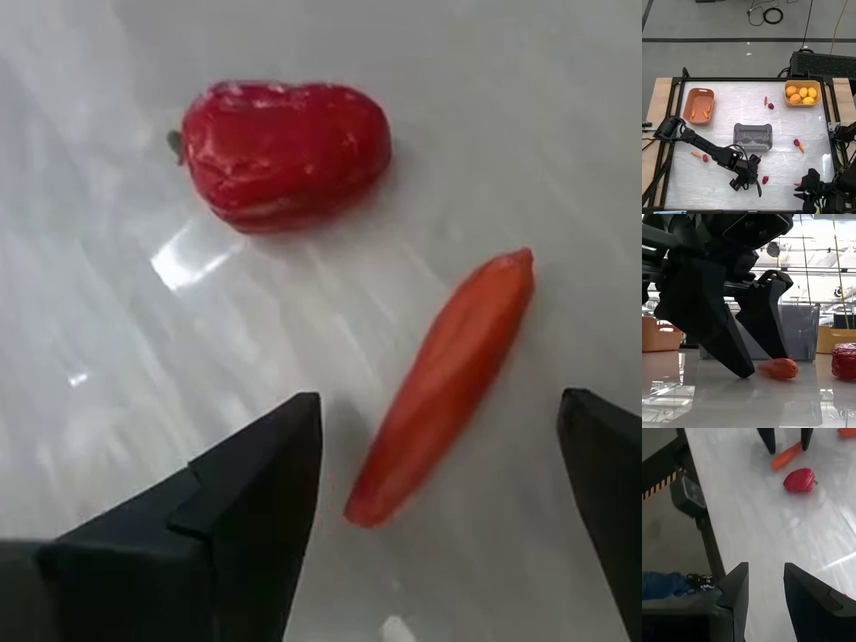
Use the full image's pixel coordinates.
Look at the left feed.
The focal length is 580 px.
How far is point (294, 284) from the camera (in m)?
0.12
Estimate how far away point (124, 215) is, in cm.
12.9
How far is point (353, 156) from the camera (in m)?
0.11
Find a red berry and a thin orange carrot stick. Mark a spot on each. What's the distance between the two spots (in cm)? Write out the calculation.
Red berry: at (282, 152), depth ≈ 10.4 cm
Thin orange carrot stick: at (443, 385), depth ≈ 10.5 cm
Gap across the image ≈ 5.1 cm
Depth gap = 10.5 - 10.4 = 0.1 cm
Straight-line distance = √(gap across the image² + depth gap²) = √(5.1² + 0.1²) = 5.1 cm
